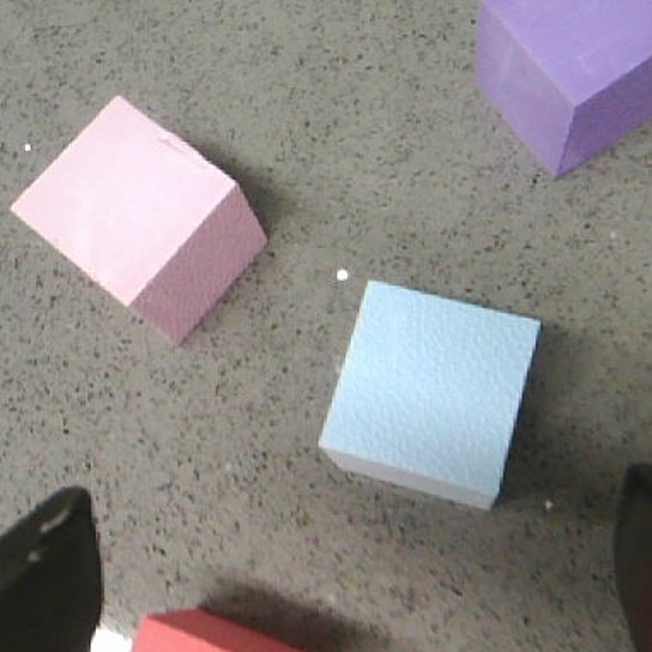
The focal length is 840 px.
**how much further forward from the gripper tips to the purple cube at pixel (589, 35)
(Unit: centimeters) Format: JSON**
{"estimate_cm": 22.6}

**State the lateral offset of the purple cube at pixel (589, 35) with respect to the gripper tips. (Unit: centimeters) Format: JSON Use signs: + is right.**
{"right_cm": 8.2}

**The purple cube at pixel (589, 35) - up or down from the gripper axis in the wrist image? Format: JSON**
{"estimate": "up"}

